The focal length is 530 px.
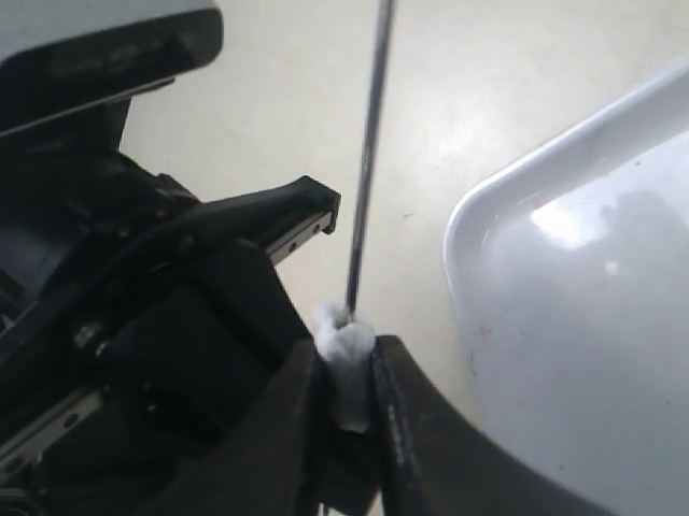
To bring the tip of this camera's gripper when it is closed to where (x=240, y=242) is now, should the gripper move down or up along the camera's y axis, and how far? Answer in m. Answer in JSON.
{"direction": "up", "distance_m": 0.032}

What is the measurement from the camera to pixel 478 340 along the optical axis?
22.0 centimetres

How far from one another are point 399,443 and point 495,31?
0.704ft

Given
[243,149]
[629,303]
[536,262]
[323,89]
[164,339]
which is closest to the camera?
[164,339]

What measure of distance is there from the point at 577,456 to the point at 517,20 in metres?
0.178

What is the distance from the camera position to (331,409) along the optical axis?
11.0 cm

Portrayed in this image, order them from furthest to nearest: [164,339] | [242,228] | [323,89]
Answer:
1. [323,89]
2. [242,228]
3. [164,339]

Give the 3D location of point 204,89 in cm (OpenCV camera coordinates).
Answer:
(-13.7, -14.5, 52.6)

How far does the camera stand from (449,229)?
233 millimetres

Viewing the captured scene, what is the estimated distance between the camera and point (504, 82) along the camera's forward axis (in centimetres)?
23.5

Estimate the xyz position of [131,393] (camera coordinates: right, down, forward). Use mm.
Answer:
(-46, 35, 117)

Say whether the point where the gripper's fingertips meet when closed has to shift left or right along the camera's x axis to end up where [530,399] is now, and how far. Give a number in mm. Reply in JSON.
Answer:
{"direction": "right", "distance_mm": 69}

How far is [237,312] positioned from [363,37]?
0.245 meters

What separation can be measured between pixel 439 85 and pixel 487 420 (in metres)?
0.159

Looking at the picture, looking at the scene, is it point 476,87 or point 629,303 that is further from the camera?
point 476,87

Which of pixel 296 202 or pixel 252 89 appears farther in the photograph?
pixel 252 89

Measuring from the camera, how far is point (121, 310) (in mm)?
121

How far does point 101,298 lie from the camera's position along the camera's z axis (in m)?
0.118

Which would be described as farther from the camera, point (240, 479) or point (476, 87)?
point (476, 87)

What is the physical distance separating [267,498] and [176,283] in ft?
0.248

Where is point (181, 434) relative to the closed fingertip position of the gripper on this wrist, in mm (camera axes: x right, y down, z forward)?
(-38, 12, 1)

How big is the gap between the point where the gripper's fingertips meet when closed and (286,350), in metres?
0.018

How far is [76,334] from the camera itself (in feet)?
0.377

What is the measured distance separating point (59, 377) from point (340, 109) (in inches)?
9.91

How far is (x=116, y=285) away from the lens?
120mm

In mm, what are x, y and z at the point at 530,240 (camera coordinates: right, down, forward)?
(74, 2, 212)

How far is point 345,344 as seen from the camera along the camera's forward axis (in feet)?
0.354
